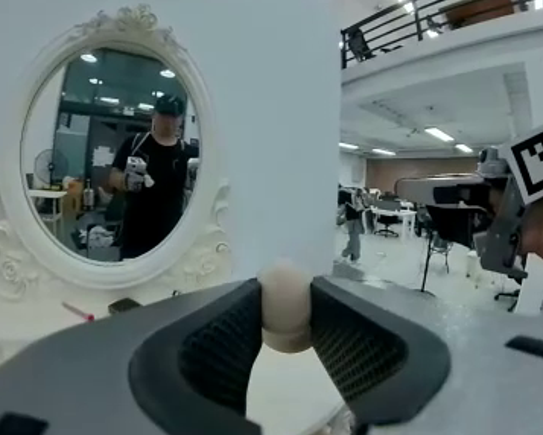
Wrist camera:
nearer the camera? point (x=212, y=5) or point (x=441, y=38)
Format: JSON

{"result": "point (x=212, y=5)"}

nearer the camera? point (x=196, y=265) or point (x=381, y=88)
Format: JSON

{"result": "point (x=196, y=265)"}

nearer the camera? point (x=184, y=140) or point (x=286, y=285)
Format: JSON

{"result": "point (x=286, y=285)"}

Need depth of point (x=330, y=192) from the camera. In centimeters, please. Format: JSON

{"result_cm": 93.9}

